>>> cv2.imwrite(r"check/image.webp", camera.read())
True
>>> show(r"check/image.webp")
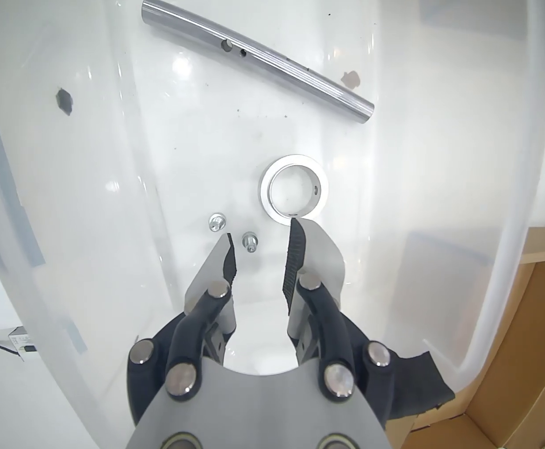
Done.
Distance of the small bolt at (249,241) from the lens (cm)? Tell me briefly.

Approximately 17 centimeters.

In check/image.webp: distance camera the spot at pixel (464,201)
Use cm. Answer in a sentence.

It's 20 centimeters away.

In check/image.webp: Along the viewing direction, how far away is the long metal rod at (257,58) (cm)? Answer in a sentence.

It's 13 centimeters away.

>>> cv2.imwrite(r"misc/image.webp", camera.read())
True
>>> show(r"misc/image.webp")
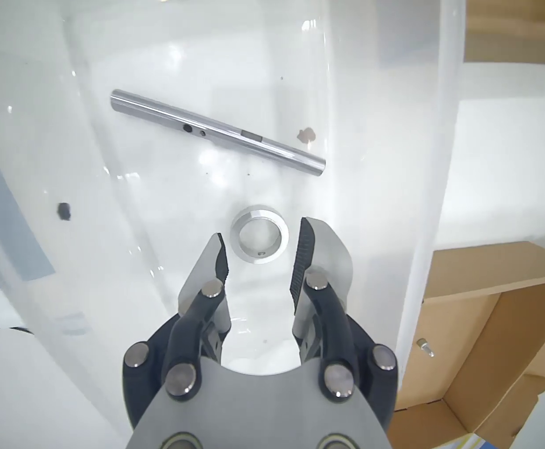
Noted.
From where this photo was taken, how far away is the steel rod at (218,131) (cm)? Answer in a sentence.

It's about 15 centimeters away.

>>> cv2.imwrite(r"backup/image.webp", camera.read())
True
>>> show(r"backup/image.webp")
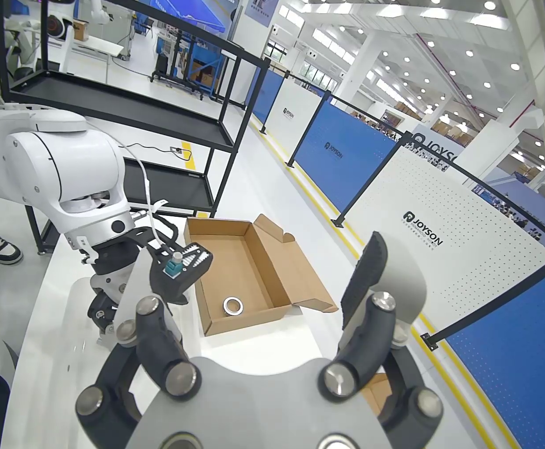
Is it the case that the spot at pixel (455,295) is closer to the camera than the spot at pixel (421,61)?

yes

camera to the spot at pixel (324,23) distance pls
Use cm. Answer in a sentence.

Its depth is about 424 centimeters.

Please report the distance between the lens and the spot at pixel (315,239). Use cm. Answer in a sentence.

The depth is 183 centimeters.

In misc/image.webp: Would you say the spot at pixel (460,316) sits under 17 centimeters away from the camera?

no

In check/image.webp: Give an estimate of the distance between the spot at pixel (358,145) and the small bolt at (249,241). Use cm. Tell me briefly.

12 centimeters or so.

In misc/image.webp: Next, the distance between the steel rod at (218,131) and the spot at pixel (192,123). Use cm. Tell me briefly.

2 centimeters or so.

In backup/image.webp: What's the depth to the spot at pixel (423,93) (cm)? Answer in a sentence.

The camera is 371 centimeters from the spot at pixel (423,93).

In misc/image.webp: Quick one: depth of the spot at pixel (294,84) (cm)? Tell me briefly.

Approximately 16 centimeters.

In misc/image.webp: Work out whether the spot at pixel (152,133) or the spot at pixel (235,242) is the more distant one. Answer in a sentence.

The spot at pixel (235,242) sits farther back.

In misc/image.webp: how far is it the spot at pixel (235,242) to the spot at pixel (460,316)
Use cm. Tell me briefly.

Approximately 31 centimeters.

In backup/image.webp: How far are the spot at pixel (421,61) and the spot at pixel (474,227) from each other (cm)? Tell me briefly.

Best guess: 397 centimeters.

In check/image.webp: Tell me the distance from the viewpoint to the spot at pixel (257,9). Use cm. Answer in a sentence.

It's roughly 13 centimeters from the lens.

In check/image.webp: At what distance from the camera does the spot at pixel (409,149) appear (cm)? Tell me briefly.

18 centimeters from the camera.

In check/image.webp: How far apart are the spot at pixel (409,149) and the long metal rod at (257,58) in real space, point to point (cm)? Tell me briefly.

14 centimeters or so.

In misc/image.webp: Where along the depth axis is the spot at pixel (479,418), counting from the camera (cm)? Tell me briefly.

Around 28 centimeters.

